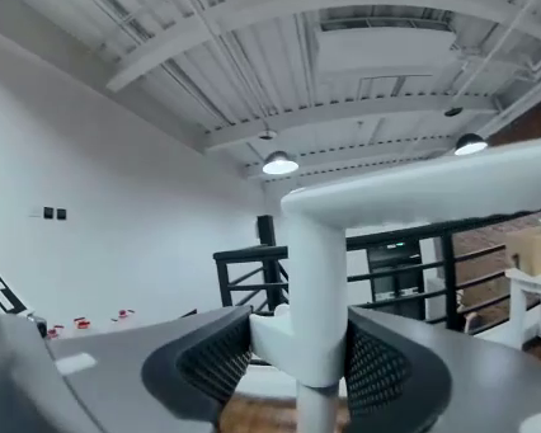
Using depth, how far is the spot at pixel (243, 112) from the spot at pixel (277, 126) in m? A rough figure will do.
0.6 meters
Is the camera closer to the spot at pixel (234, 272) than to the spot at pixel (277, 126)?
nope
Give me the range from the camera to the spot at pixel (170, 273). Measure in m. A rough figure will do.
2.4 meters
is the spot at pixel (153, 319) behind the spot at pixel (243, 112) depth-wise
nope
Depth reading at the spot at pixel (352, 114) in m? A rough figure will do.
2.6 meters
Depth of the spot at pixel (156, 132) from the viewer in m? A rough figure will do.
2.3 meters
How far would I have to move to get from the spot at pixel (156, 132) to the spot at pixel (153, 319) in a straight line in m? A rough figure will do.
2.4 meters
